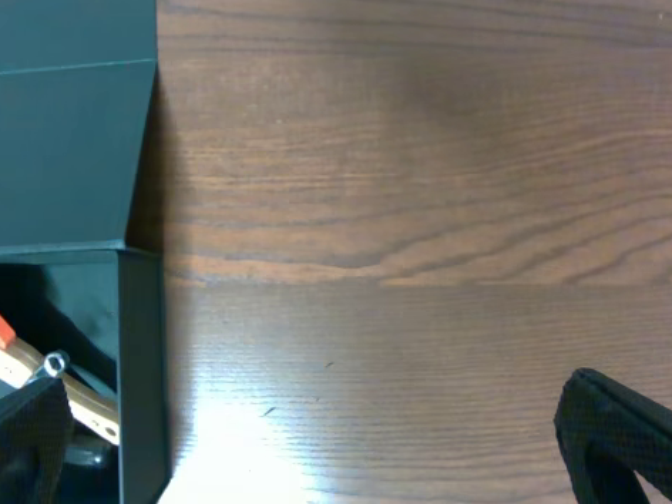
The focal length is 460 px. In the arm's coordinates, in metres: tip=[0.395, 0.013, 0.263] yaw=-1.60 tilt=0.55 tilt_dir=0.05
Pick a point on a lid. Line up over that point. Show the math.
Lid: pixel (6, 181)
Where the gripper would land: (302, 331)
Gap right in the picture ≈ -0.213 m
Gap up in the picture ≈ 0.107 m
Picture right, in the arm's axes = (cos(yaw), sin(yaw)) = (cos(-1.60), sin(-1.60)) = (-0.029, -1.000)
Picture up, in the arm's axes = (-sin(yaw), cos(yaw)) = (1.000, -0.029)
Move = gap right × picture right + gap up × picture up = -0.213 × (-0.029, -1.000) + 0.107 × (1.000, -0.029) = (0.113, 0.210) m
Target = tip + move = (0.395, 0.013) + (0.113, 0.210) = (0.508, 0.223) m
Distance to move = √(0.113² + 0.210²) = 0.238 m
Lined up to begin with (within 0.02 m)? 0.238 ≥ 0.02, so no
